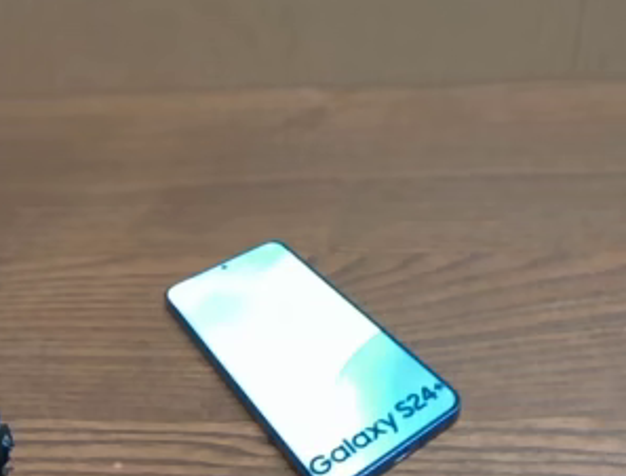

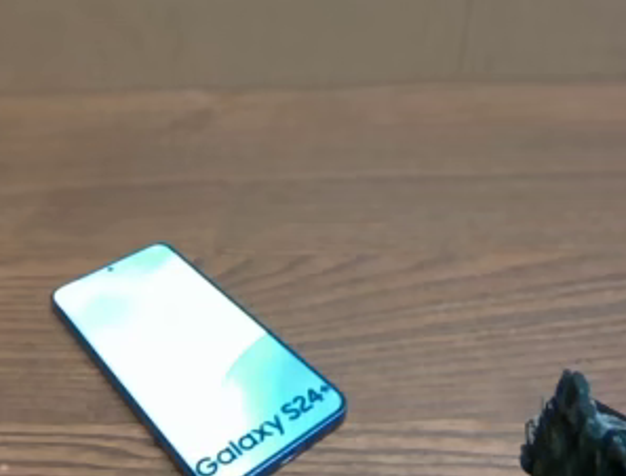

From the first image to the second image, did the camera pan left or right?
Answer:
Right.
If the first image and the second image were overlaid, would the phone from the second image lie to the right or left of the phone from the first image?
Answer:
Left.
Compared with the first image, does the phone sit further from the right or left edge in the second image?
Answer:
Right.
